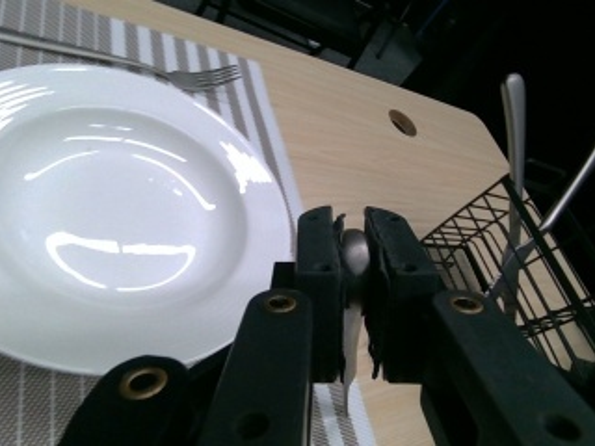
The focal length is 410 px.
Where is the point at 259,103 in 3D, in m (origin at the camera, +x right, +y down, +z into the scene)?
(-0.038, -0.123, 0.415)

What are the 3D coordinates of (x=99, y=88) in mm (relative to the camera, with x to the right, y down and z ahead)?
(-134, -92, 280)

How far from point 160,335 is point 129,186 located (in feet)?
0.378

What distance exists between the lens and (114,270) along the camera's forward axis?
0.246m

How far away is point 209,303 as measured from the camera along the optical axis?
9.53 inches

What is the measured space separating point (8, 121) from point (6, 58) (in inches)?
3.59

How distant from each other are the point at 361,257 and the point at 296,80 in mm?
418

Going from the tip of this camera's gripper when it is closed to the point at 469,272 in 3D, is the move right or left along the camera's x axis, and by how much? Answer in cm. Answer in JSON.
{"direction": "right", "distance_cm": 17.5}

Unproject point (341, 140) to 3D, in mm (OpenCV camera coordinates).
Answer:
(50, -93, 453)

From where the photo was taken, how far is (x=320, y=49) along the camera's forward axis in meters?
1.499

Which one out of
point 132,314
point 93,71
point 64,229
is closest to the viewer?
point 132,314

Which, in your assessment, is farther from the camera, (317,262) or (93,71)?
(93,71)

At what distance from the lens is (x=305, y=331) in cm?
6.4

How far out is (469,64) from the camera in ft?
5.271

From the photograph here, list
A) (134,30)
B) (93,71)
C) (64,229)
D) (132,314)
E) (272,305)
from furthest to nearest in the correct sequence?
(134,30) → (93,71) → (64,229) → (132,314) → (272,305)

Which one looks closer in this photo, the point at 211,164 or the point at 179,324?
the point at 179,324

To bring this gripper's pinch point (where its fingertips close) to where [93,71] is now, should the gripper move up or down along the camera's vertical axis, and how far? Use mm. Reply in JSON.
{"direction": "up", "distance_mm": 111}

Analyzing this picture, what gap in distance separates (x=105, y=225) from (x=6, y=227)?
0.165ft

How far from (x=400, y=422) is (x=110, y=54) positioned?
14.62 inches

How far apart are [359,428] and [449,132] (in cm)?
48.2

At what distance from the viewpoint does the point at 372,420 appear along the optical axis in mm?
281

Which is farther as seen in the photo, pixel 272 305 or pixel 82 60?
pixel 82 60

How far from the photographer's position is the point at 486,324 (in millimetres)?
64

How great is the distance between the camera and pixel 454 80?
1652 millimetres

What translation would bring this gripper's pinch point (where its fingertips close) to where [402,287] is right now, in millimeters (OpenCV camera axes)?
(6, 5, -35)

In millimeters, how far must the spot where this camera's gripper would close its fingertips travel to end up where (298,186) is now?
266

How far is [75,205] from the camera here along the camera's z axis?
0.839 feet
